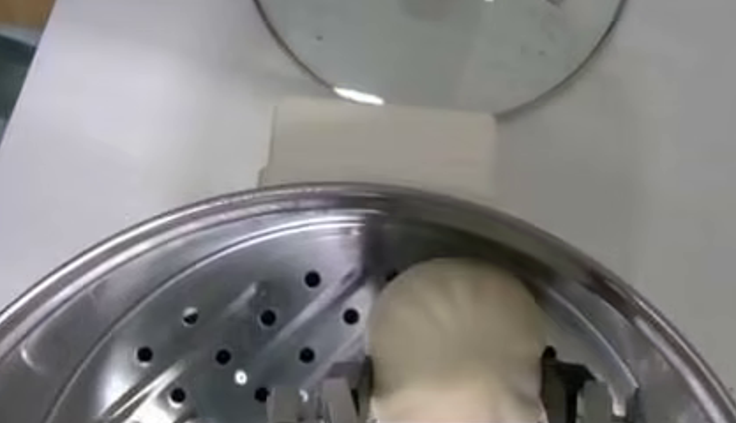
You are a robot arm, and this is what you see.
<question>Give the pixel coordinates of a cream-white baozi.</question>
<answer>(456, 341)</answer>
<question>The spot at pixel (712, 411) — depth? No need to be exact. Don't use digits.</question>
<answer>seventeen centimetres</answer>
